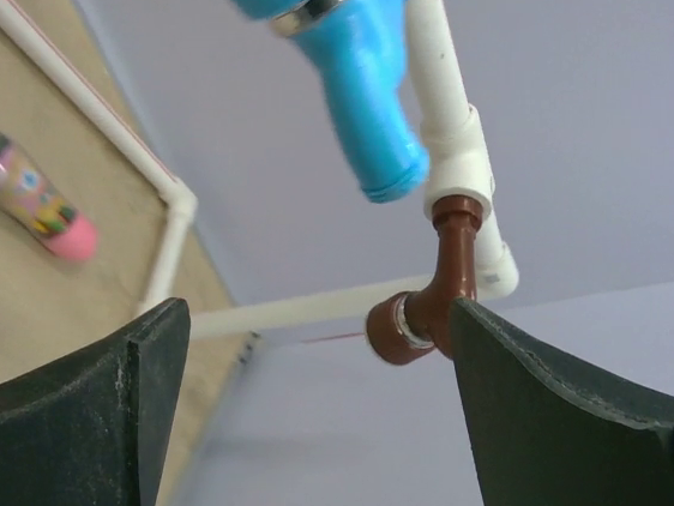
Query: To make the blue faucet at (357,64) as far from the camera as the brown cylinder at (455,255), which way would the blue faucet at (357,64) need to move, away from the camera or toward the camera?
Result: away from the camera
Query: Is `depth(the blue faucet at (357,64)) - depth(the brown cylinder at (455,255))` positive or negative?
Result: negative
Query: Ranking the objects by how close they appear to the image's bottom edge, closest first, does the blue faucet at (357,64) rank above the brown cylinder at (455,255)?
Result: no
